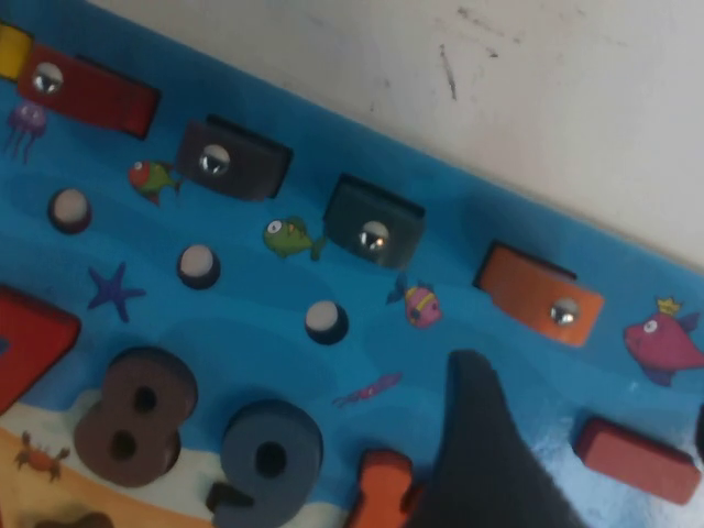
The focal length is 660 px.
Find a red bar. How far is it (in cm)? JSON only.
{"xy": [633, 463], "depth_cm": 19.1}
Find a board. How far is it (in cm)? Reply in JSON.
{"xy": [254, 319], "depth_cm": 19.3}
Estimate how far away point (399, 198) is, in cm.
18.6
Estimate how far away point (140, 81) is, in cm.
18.3
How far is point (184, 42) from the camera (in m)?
0.185
